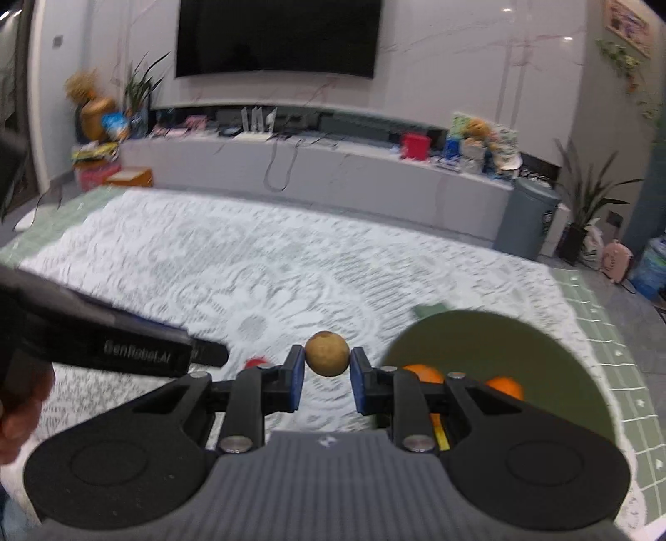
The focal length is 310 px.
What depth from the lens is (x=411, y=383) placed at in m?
0.088

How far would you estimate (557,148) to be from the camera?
1354 millimetres

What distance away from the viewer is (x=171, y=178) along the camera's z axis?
5.593ft

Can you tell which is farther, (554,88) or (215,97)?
(215,97)

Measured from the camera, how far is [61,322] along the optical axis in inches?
3.00

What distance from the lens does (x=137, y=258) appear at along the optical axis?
390 millimetres

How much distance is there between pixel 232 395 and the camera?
80 millimetres

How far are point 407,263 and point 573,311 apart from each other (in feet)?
0.964

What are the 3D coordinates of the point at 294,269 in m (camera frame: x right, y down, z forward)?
(-0.043, -0.013, 0.401)

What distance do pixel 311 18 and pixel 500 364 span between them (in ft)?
5.690

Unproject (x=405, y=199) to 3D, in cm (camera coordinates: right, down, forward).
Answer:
(39.3, -41.1, 151.4)

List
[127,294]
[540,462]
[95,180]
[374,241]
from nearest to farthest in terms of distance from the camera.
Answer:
[540,462], [127,294], [374,241], [95,180]

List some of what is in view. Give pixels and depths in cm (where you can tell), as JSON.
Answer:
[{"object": "bowl", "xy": [499, 337], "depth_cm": 23.4}, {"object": "tomato", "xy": [256, 363]}, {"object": "small round brown fruit", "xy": [327, 353], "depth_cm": 14.3}]

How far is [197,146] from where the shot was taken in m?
1.558

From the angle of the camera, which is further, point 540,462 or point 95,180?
point 95,180

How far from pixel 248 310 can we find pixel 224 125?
5.872 feet

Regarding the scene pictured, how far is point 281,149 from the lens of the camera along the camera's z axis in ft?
4.906

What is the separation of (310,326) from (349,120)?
163.5 cm
